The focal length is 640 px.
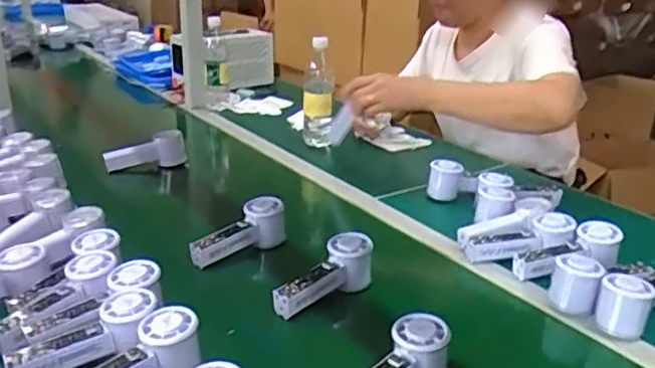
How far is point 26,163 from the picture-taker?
1.08 m

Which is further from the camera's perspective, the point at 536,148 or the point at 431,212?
the point at 536,148

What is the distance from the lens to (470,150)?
147.8 cm

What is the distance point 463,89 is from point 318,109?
362 mm

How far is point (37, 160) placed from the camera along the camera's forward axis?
1087 mm

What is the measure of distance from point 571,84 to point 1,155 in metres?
0.98

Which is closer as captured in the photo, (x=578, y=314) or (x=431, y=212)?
(x=578, y=314)

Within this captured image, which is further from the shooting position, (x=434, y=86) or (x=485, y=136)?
(x=485, y=136)

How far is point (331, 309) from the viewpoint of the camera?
809mm

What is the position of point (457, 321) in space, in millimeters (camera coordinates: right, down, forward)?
(280, 295, 1379)

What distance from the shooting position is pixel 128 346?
24.78 inches

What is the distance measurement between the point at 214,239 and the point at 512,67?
74.6 cm

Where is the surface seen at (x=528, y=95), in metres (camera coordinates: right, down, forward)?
(0.342, -0.151, 1.087)

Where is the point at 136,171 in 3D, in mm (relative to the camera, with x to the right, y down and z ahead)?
(-368, -24, 1232)

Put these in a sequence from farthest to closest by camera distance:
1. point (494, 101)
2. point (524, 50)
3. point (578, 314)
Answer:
1. point (524, 50)
2. point (494, 101)
3. point (578, 314)

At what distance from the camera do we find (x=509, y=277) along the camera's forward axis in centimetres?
88.0

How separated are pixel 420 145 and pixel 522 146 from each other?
0.23 m

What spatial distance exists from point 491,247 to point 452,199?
9.43 inches

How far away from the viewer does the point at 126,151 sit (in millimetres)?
1206

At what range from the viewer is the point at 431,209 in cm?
115.2

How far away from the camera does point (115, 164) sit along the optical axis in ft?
3.97

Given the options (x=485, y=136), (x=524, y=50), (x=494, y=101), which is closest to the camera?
(x=494, y=101)

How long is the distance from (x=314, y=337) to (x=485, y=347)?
69.3 centimetres
